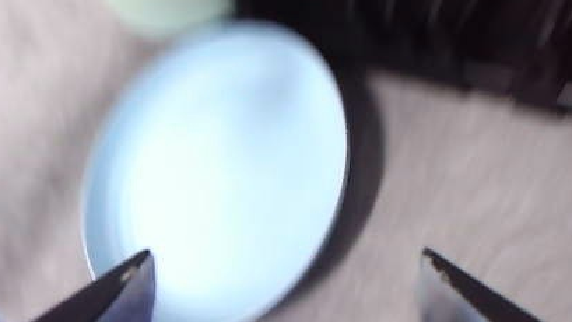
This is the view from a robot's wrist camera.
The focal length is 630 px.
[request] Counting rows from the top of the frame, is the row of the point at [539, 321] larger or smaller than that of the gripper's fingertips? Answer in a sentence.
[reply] The row number is larger for the point at [539, 321].
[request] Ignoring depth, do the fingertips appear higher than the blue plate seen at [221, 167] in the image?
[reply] No.
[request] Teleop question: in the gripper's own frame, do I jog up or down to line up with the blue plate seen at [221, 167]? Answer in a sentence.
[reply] In gripper coordinates, pointing straight at the blue plate seen at [221, 167] requires the gripper to move down.
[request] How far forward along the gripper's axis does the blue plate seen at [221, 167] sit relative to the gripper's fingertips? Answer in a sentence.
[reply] The fingertips would draw even with the blue plate seen at [221, 167] after a forward move of 271 mm.
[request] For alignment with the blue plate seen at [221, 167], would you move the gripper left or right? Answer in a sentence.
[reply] With the gripper as reference, the blue plate seen at [221, 167] sits to the left.
